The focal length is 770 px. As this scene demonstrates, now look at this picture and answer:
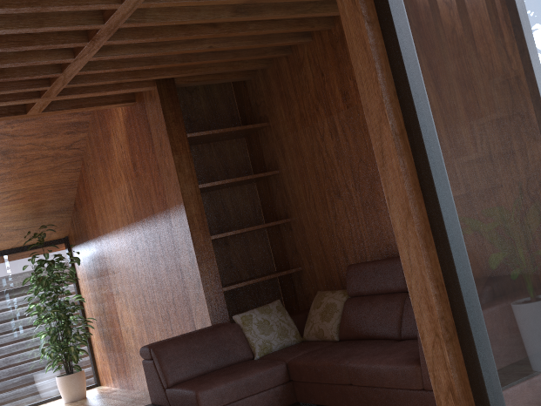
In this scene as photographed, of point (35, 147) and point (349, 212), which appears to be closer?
point (349, 212)

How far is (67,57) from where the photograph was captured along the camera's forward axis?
440 cm

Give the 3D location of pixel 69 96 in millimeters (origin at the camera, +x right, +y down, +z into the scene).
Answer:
(-1356, -721, 5253)

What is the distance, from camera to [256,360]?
4961 millimetres

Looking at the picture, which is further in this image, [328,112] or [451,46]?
[328,112]

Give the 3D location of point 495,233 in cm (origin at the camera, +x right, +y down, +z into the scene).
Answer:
(60, 8, 204)

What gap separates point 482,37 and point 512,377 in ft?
3.00

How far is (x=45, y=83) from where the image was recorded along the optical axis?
4894 millimetres

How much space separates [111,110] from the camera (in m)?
6.38

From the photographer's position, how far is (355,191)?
515 centimetres

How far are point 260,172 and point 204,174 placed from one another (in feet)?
1.47

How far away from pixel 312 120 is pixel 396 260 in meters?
1.34

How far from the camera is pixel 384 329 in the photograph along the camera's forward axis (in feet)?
14.8

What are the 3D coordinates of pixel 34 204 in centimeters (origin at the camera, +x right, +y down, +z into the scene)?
(-223, 1, 742)

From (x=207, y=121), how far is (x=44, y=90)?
1.49 metres

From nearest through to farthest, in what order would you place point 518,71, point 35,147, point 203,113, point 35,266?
1. point 518,71
2. point 203,113
3. point 35,147
4. point 35,266

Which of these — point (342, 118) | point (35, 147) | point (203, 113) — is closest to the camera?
point (342, 118)

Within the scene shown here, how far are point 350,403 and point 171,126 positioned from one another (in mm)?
2392

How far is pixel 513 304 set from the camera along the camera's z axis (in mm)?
2028

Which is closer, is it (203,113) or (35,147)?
(203,113)

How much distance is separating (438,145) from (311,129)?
3.32 meters

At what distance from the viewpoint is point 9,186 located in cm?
706

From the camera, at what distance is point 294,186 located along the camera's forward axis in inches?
228
